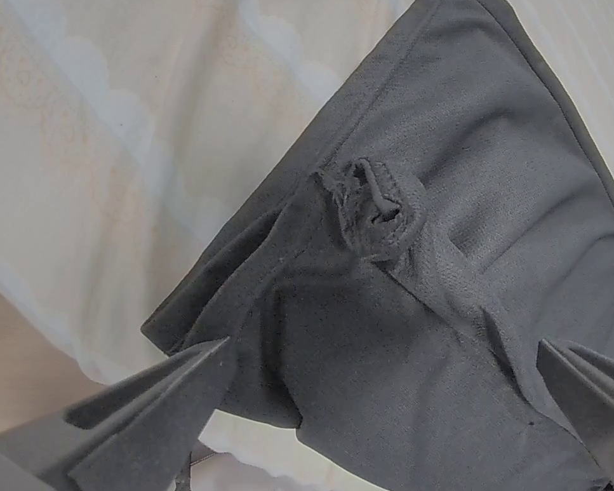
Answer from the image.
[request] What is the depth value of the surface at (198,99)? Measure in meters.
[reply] 0.118
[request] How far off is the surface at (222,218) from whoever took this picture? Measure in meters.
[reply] 0.126
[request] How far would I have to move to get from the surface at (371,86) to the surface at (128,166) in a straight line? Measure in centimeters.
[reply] 11.1
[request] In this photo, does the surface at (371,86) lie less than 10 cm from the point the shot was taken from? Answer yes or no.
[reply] no
